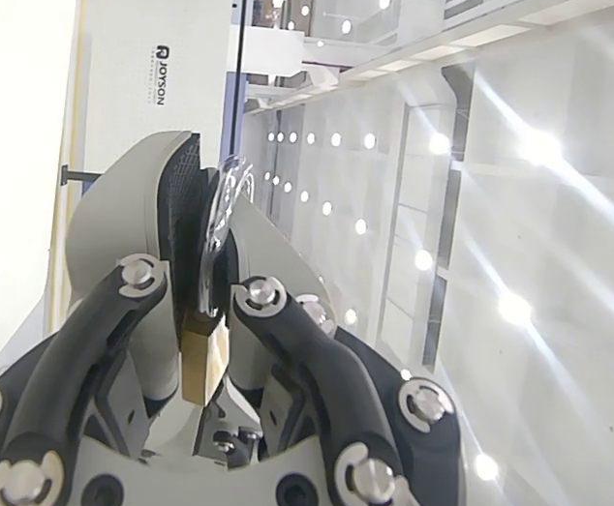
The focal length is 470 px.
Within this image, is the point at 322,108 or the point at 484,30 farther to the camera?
the point at 322,108

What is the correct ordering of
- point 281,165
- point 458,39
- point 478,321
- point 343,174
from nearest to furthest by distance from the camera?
point 458,39 < point 478,321 < point 343,174 < point 281,165

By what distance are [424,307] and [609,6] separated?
11.325ft

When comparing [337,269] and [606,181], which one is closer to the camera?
[606,181]

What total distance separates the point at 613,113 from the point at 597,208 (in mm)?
770

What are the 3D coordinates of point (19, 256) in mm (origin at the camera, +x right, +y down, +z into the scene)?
(-327, 10, 488)

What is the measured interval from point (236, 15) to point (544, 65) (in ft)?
10.003

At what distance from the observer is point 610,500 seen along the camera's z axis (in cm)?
427.2

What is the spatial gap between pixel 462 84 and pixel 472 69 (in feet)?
0.599

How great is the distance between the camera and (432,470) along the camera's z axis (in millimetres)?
79

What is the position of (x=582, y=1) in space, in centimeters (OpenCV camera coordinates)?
(219.0, -197.6, 375.3)

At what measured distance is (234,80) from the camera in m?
2.842

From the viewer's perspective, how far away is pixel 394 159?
6.027 metres

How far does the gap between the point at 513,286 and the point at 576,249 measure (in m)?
0.680

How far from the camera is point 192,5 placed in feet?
8.508

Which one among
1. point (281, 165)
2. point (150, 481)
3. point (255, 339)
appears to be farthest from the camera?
point (281, 165)

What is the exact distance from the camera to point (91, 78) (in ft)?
8.491

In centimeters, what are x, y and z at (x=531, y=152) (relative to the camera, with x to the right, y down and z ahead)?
(203.7, -93.1, 455.5)

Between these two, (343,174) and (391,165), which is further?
(343,174)

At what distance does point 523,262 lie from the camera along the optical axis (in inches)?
186.10

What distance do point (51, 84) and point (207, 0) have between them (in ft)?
8.279

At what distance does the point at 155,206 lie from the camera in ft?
0.341

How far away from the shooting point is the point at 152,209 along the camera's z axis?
104mm
